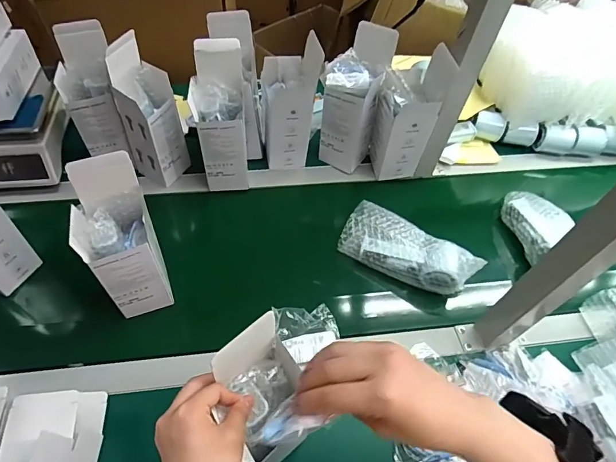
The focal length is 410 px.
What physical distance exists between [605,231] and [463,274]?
0.731 ft

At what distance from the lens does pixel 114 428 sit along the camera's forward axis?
505mm

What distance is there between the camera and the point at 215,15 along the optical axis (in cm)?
63.5

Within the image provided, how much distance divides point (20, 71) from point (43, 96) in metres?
0.048

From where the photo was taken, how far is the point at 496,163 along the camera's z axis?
2.747ft

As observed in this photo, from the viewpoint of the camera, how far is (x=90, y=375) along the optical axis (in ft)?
1.809

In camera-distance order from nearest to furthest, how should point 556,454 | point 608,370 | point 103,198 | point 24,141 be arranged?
1. point 556,454
2. point 103,198
3. point 608,370
4. point 24,141

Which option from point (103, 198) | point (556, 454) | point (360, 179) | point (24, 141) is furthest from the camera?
point (360, 179)

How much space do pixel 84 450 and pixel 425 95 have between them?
66.8 centimetres

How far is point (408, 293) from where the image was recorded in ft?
2.264

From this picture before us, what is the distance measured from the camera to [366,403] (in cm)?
27.3

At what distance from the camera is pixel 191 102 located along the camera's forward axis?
0.612 m

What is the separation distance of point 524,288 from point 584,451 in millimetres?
251

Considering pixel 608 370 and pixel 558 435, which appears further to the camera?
pixel 608 370

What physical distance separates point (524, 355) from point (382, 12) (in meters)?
1.045

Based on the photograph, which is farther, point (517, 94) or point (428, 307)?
point (517, 94)

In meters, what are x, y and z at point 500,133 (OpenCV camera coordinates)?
(0.388, -0.198, 0.849)

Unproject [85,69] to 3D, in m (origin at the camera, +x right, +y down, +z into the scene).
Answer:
(-0.354, -0.257, 0.625)

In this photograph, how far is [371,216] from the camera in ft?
2.193

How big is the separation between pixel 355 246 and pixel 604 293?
359mm

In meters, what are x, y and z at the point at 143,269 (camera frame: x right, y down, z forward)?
(-0.213, 0.050, 0.513)

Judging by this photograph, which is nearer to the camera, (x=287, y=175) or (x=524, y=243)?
(x=524, y=243)

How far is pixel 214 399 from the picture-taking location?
33.5 cm
